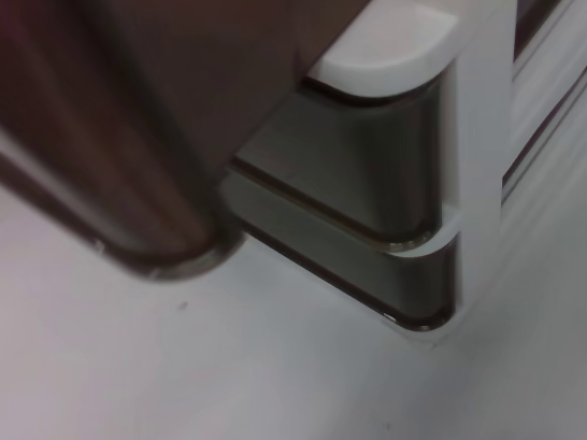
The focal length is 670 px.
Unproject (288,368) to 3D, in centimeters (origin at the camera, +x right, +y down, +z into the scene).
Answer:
(-0.2, 7.5, 33.8)

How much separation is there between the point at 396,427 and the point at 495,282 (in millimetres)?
87

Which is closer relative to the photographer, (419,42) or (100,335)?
(419,42)

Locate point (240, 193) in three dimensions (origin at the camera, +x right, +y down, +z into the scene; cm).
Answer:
(-2.5, -1.2, 30.9)

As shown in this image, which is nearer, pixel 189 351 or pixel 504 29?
pixel 504 29

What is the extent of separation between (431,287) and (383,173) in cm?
10.1

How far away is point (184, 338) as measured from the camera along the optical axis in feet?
1.160

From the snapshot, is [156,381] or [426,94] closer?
[426,94]

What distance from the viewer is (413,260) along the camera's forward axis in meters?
0.258

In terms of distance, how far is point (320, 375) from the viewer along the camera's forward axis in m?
0.334

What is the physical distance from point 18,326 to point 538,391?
0.273 meters

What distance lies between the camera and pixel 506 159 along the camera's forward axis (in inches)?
9.87

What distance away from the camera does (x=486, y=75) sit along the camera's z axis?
0.193m

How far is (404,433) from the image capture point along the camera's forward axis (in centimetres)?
31.9

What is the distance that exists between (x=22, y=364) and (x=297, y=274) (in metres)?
0.156

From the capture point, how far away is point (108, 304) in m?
0.368

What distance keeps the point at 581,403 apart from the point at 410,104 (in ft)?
0.685

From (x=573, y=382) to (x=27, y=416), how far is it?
0.891ft

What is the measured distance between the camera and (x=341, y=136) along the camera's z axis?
0.621 ft

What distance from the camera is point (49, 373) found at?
0.359 m

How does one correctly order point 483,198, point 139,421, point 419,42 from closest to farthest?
point 419,42, point 483,198, point 139,421

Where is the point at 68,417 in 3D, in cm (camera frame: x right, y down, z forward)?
(-11.5, 10.1, 34.7)

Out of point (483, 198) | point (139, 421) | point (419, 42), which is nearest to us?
point (419, 42)
